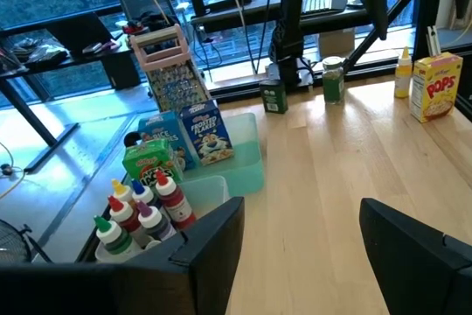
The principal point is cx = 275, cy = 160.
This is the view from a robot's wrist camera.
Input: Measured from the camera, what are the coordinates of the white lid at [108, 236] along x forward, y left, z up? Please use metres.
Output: (0.377, 0.223, -0.103)
